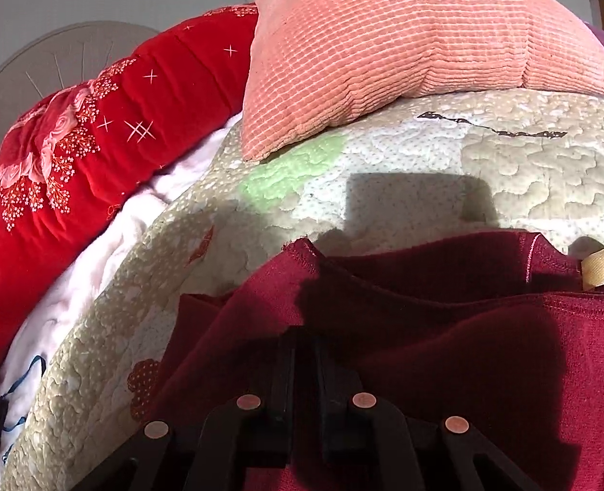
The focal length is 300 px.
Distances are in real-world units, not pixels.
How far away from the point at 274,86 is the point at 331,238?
133mm

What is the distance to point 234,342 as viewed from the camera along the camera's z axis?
0.421ft

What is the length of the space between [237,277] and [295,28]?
201 mm

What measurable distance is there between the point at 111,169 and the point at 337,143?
273mm

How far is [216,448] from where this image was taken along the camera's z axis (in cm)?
5.7

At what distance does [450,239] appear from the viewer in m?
0.127

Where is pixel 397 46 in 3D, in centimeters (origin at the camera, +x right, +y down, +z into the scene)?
(7.1, -15.2, 18.0)

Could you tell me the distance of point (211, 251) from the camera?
0.210 metres

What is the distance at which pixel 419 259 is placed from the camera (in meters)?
0.130

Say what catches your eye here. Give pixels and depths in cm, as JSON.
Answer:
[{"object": "salmon pillow", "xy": [417, 29], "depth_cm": 16.9}]

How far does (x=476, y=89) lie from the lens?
21.8cm

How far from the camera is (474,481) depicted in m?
0.043

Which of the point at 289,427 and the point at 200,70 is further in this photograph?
the point at 200,70

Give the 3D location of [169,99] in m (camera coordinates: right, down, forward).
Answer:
(-0.171, -0.194, 0.329)

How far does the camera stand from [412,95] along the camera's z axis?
23.3 cm

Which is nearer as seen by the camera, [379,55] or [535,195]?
[535,195]

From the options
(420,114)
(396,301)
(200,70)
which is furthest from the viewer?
(200,70)

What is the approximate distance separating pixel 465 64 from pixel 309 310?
9.25 inches
